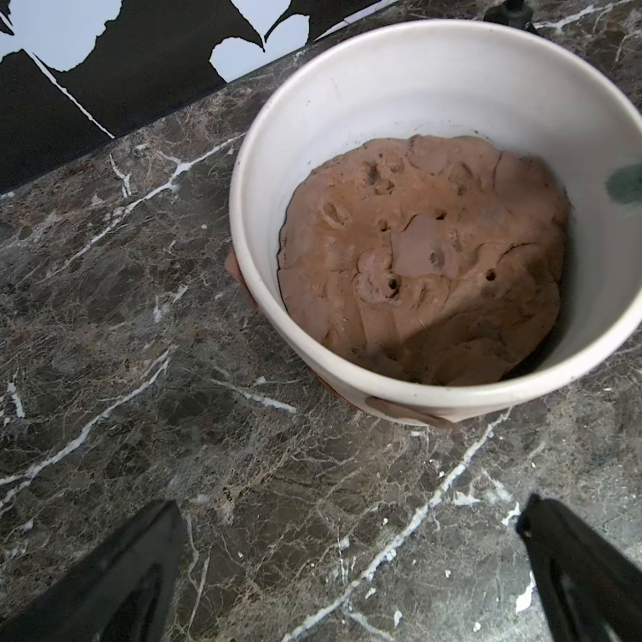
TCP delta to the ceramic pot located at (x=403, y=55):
31 mm right / 118 mm up / 197 mm forward.
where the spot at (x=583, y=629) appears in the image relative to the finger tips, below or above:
Below.
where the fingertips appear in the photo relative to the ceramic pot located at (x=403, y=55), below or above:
Below.
